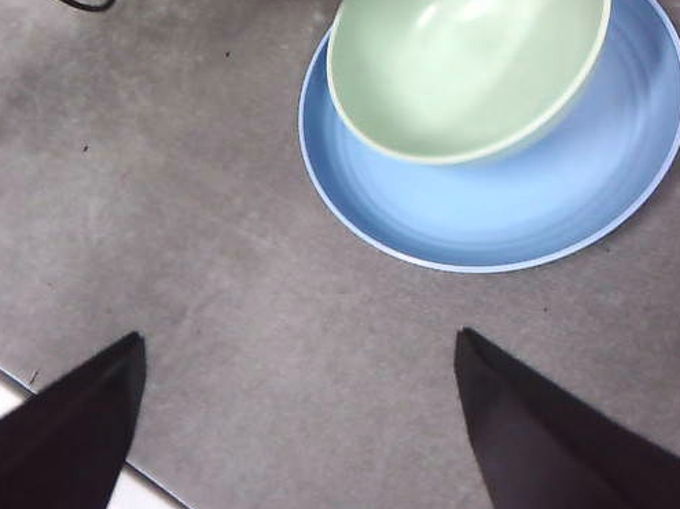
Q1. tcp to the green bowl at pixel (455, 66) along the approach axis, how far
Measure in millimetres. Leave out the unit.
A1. 247

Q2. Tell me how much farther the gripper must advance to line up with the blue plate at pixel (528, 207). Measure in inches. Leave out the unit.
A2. 8

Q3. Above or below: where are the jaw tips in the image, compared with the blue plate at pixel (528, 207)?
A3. below

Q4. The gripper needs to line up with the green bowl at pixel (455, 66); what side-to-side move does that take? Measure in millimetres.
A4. right 87

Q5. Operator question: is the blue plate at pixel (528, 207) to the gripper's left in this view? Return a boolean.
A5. false

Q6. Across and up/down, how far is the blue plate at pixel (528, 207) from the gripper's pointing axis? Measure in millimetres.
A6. right 119; down 48

